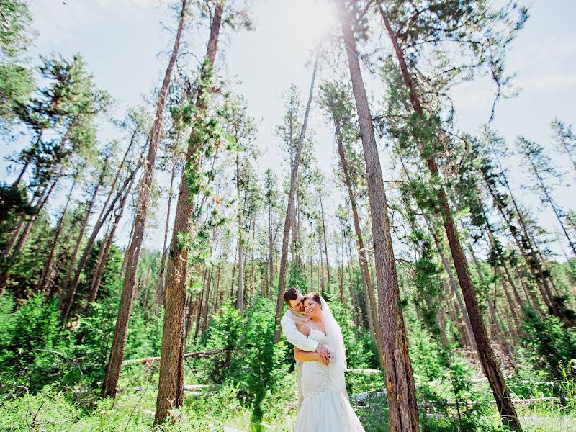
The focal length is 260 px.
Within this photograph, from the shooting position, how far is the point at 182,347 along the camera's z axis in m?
5.03

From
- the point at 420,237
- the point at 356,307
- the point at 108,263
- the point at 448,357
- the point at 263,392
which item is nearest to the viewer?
the point at 420,237

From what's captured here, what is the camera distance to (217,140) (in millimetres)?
5398

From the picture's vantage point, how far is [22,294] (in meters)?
16.3

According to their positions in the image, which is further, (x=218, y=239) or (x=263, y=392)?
(x=263, y=392)

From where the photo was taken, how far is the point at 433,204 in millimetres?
5152

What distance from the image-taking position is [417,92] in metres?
7.18

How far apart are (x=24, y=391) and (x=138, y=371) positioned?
2.82 metres

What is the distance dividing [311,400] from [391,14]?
8322 millimetres

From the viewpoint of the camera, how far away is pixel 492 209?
731 inches

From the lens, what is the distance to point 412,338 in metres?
13.2

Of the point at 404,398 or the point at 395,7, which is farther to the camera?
the point at 395,7

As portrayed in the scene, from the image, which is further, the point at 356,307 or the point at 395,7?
the point at 356,307

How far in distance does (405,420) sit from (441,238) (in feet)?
11.9

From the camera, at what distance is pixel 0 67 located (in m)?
10.3

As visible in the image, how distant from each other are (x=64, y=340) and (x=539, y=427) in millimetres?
15200

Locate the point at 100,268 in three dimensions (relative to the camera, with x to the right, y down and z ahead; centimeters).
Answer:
(-998, 283, 1441)

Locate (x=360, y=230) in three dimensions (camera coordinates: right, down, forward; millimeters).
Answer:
(3221, 658, 11618)

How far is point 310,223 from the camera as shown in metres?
24.1

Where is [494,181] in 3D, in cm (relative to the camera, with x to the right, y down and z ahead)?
(1468, -242, 1840)

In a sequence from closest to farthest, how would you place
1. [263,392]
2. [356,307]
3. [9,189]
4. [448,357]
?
[448,357] → [263,392] → [9,189] → [356,307]

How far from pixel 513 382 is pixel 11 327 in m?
16.2

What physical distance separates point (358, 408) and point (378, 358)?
8930 mm
